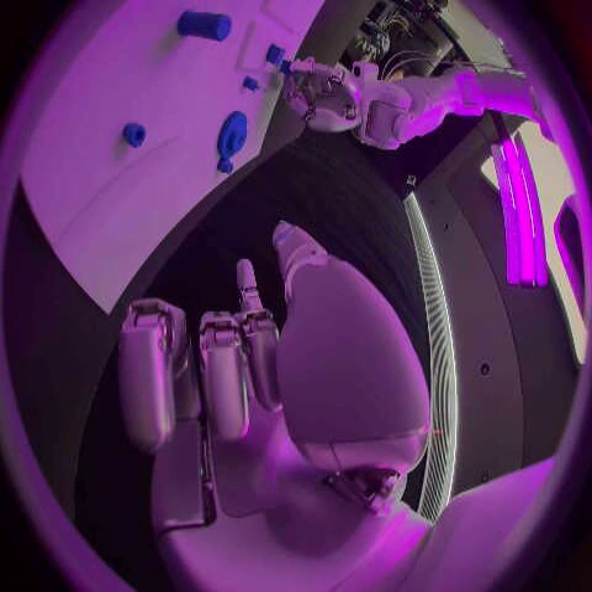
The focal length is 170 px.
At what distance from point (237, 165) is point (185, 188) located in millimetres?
145

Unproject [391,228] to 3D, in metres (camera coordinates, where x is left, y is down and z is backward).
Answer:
(-1.048, -0.570, -1.499)

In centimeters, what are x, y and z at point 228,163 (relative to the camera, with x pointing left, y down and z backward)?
(9.7, -16.8, -22.0)

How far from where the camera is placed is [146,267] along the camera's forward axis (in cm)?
18.6

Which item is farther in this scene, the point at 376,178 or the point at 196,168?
the point at 376,178

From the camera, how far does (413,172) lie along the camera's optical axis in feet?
5.987

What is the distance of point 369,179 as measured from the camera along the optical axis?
167.2 centimetres

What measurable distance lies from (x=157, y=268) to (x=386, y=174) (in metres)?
2.919

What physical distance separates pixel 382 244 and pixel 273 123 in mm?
1285

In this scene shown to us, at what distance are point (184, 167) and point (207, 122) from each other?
5.2cm

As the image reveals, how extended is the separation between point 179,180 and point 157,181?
1.56 inches

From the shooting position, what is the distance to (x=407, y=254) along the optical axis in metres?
1.504

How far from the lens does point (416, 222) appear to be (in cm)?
177.7

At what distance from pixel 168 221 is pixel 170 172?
6.2cm

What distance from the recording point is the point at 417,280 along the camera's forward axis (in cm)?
143.6

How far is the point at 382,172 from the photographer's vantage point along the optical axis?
81.59 inches

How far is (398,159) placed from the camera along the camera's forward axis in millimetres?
1844

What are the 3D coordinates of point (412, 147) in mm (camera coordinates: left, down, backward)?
(-1725, -1702, -1620)

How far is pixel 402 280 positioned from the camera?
4.200ft
